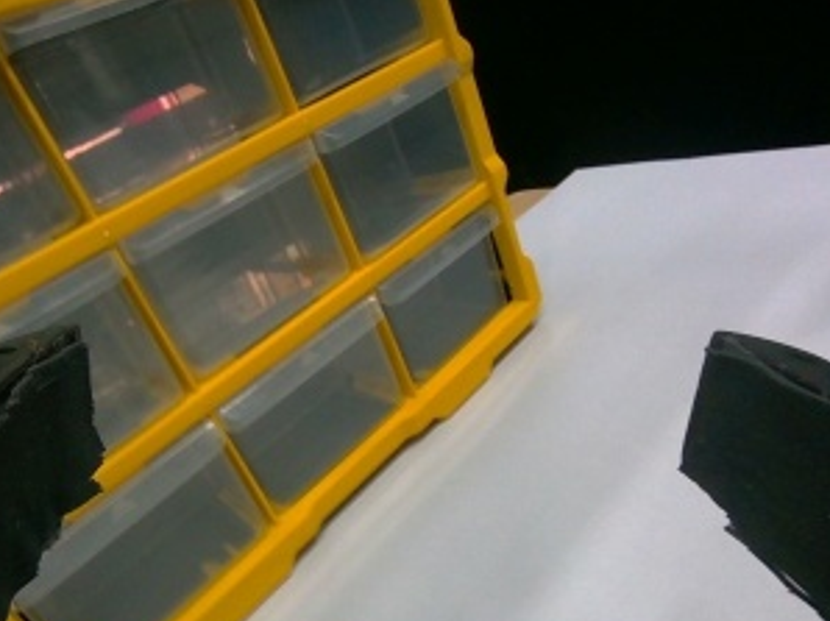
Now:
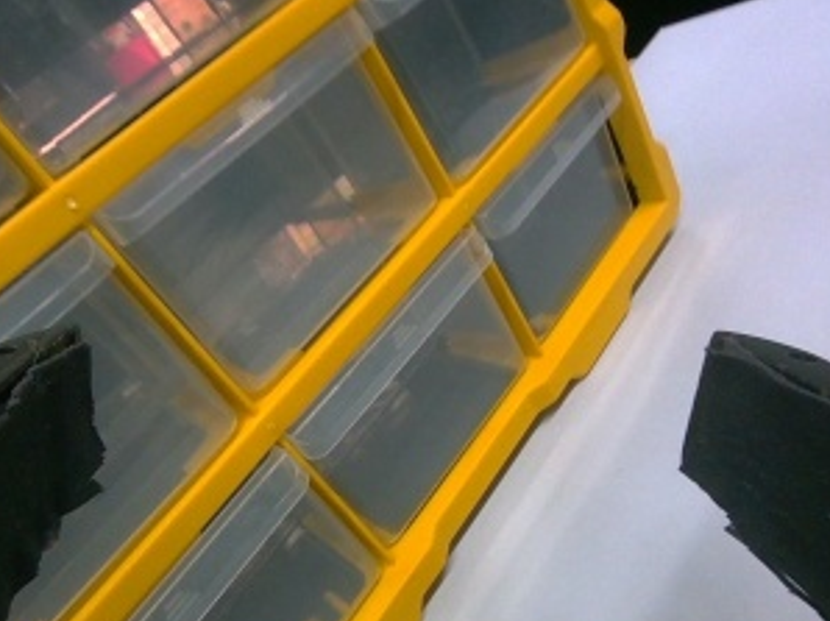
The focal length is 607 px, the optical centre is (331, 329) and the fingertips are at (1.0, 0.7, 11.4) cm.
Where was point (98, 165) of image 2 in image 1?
[129, 211]
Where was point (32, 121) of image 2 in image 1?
[90, 174]
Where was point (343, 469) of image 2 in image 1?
[252, 445]
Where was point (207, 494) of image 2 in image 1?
[153, 439]
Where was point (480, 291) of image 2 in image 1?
[373, 340]
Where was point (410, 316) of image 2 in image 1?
[317, 346]
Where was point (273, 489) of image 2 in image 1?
[199, 445]
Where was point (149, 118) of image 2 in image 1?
[167, 185]
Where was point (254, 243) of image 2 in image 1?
[221, 280]
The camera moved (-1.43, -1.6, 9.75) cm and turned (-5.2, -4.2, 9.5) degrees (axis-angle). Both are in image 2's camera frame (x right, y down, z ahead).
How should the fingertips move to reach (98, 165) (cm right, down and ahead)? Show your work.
Same point in image 1: (129, 211)
Lens distortion: small
Corrected for the turn = (129, 211) rotated by (5.2, 4.2, -9.5) degrees = (153, 188)
Parallax in x = 153 - 98 = 55 px
Pixels from centre = 153 - 331 = -178 px
Depth = (focal length * move right - pixels from centre * move ahead) / parallax = (607 * (-1.43) - (-178) * 9.75) / 55 = (-868.01 - (-1735.5)) / 55 = 867.49 / 55 = 15.8 cm
Right of the camera = (x - centre x) * depth / focal length = (98 - 331) * 15.8 / 607 = -6.1 cm
Down from the camera = (y - centre y) * depth / focal length = (165 - 329) * 15.8 / 607 = -4.3 cm
From the fingertips = (right, down, depth) - fingertips = (-6.1, -4.3, 15.8) - (1.0, 0.7, 11.4) = (-7.1, -5.0, 4.4) cm
Between the fingers? no
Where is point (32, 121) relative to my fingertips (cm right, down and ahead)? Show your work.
Same point in image 1: (90, 174)
Lens distortion: small
Corrected for the turn = (90, 174) rotated by (5.2, 4.2, -9.5) degrees = (108, 158)
Parallax in x = 108 - 32 = 76 px
Pixels from centre = 108 - 331 = -223 px
Depth = (focal length * move right - pixels from centre * move ahead) / parallax = (607 * (-1.43) - (-223) * 9.75) / 76 = (-868.01 - (-2174.25)) / 76 = 1306.24 / 76 = 17.2 cm
Right of the camera = (x - centre x) * depth / focal length = (32 - 331) * 17.2 / 607 = -8.5 cm
Down from the camera = (y - centre y) * depth / focal length = (121 - 329) * 17.2 / 607 = -5.9 cm
From the fingertips = (right, down, depth) - fingertips = (-8.5, -5.9, 17.2) - (1.0, 0.7, 11.4) = (-9.5, -6.6, 5.8) cm
Between the fingers? no
